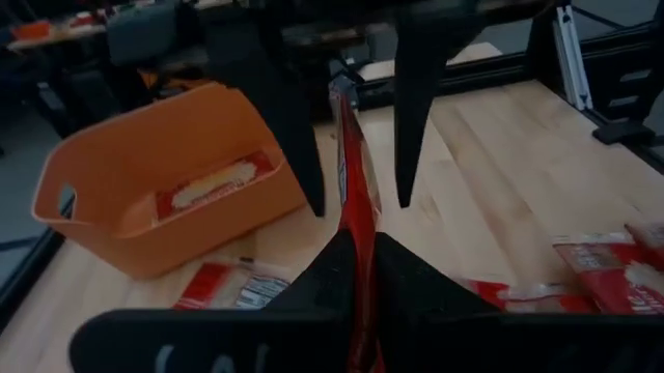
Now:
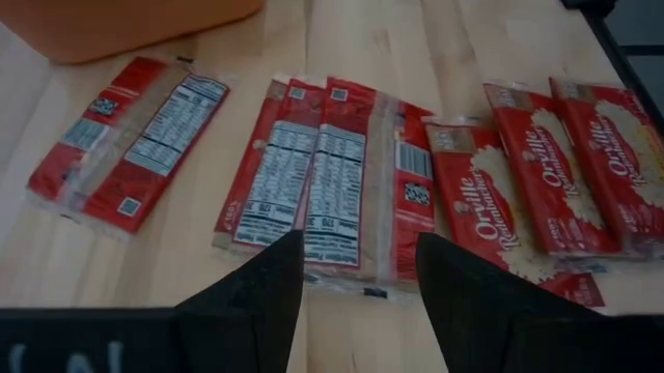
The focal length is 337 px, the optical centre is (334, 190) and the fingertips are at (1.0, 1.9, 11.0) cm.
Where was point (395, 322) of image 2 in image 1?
out of view
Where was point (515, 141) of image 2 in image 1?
[617, 310]
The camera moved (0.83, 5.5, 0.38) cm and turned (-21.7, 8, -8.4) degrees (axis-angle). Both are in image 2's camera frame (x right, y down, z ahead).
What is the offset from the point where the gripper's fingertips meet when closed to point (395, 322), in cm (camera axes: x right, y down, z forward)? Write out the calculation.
Same point in image 1: out of view, so can't triangulate
Depth: about 24.0 cm
Right of the camera = (x - centre x) * depth / focal length = (395 - 334) * 24.0 / 337 = 4.3 cm
Down from the camera = (y - centre y) * depth / focal length = (322 - 190) * 24.0 / 337 = 9.4 cm
From the fingertips = (right, down, depth) - fingertips = (4.3, 9.4, 24.0) - (1.0, 1.9, 11.0) = (3.3, 7.5, 13.0) cm
Between the fingers? no
